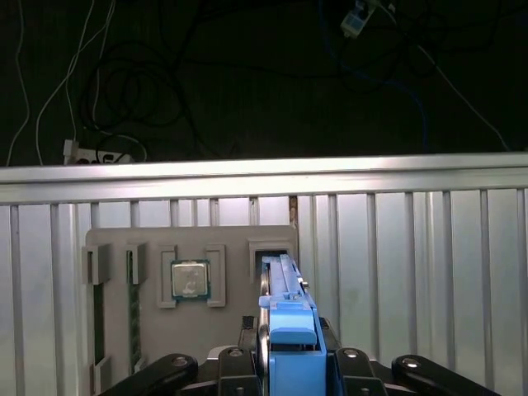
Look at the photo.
In this image, the depth of the processor chip at (190,280) is roughly 30.7cm.
Checking the disk at (285,326) against the grey fixture plate at (149,331), the one with less depth is the disk.
The physical width of the processor chip at (190,280) comes out to 3.6cm.
The ribbed aluminium table at (412,273) lies at roughly 33.6cm from the camera.
In the real scene, the processor chip at (190,280) and the ribbed aluminium table at (412,273) are separated by 22.5cm, point to point.
